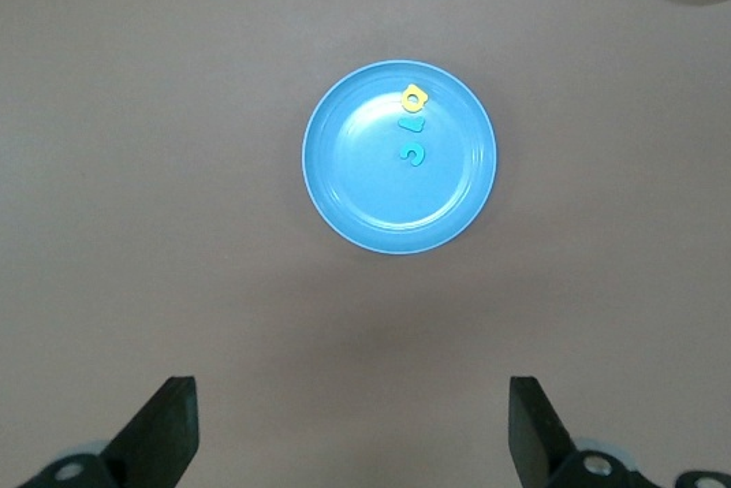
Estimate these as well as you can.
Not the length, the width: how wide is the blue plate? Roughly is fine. 195 mm
